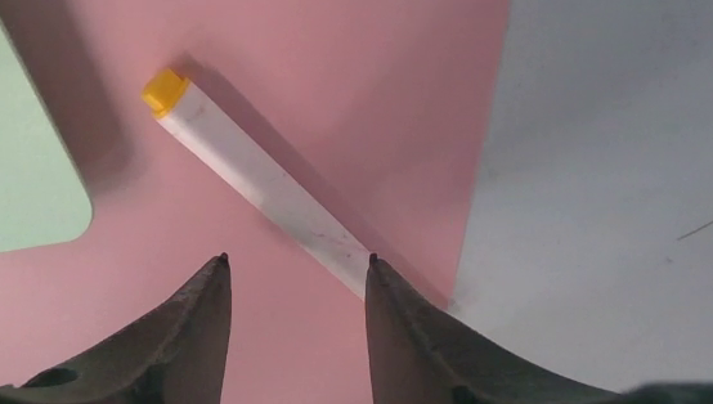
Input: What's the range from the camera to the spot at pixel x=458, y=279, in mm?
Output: In camera coordinates, the spot at pixel x=458, y=279 has a depth of 187 mm.
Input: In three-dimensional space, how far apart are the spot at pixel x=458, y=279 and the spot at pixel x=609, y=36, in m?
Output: The distance from the spot at pixel x=458, y=279 to the spot at pixel x=609, y=36 is 0.084 m.
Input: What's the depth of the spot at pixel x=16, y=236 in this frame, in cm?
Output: Looking through the camera, the spot at pixel x=16, y=236 is about 14.2 cm away.
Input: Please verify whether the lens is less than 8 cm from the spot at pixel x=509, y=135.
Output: no
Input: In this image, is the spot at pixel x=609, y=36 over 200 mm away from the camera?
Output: no
